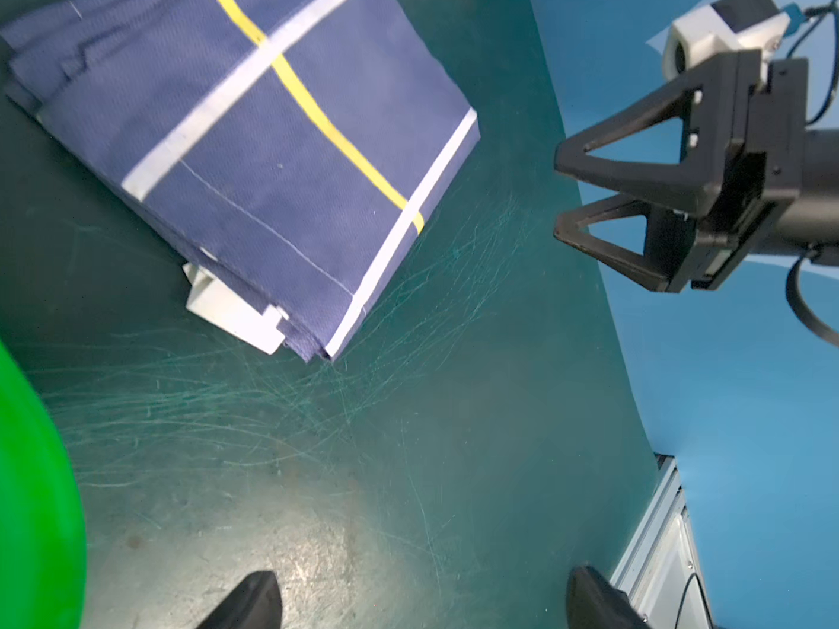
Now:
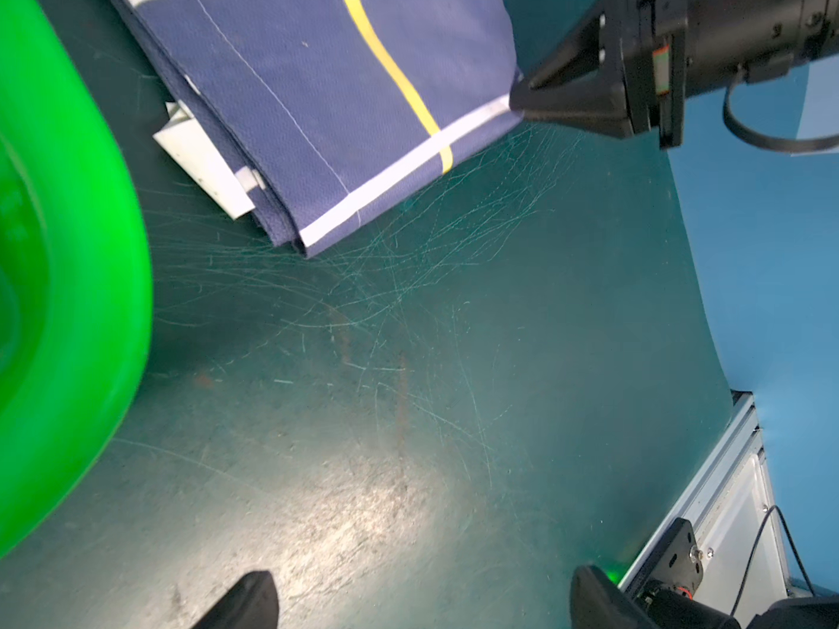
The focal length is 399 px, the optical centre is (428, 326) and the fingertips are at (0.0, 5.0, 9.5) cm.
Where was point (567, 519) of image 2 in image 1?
[514, 613]
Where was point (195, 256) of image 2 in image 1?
[132, 410]
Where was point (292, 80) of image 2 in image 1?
[279, 207]
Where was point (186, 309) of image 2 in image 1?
[118, 467]
